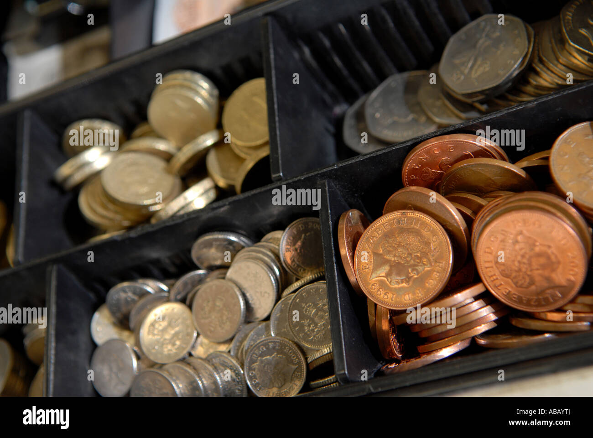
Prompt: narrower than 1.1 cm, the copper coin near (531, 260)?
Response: No.

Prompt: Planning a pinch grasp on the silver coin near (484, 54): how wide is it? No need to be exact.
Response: 3 cm

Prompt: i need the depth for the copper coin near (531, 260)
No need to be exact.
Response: That's 19 cm.

